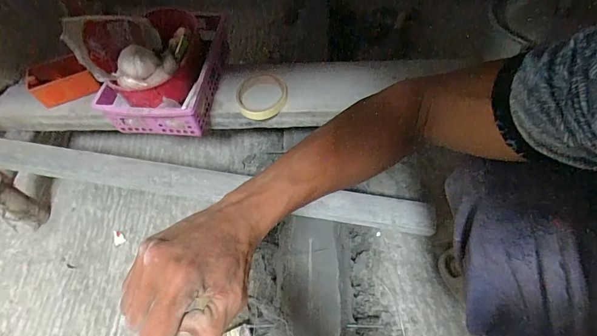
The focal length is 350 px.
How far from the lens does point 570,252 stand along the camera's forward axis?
0.884ft

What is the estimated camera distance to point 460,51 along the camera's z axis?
23.50 inches

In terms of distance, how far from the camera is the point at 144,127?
0.556 m

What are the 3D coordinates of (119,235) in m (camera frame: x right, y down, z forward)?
(-0.354, 0.132, 0.681)

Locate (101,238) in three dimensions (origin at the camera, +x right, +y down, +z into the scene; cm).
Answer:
(-39.2, 14.0, 68.6)

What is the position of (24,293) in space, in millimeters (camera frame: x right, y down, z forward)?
(-499, 230, 630)

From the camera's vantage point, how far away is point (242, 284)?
0.251m

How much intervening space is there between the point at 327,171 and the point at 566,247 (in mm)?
197

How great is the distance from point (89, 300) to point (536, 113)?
715 millimetres

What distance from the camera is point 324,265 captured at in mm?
567

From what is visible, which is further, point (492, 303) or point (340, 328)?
point (340, 328)

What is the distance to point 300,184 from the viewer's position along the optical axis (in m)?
0.306

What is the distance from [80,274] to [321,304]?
46.0 cm

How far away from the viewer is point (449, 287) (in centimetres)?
59.7

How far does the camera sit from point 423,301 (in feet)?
1.935

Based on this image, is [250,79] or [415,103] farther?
[250,79]

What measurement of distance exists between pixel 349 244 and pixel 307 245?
0.084 metres

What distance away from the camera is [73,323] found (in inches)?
23.61

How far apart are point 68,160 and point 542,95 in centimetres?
67.1

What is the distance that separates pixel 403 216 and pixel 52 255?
0.664 metres

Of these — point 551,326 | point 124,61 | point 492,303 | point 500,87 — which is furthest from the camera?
point 124,61

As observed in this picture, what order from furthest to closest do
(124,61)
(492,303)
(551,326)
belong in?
(124,61), (492,303), (551,326)

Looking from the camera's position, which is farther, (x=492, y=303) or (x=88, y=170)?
(x=88, y=170)
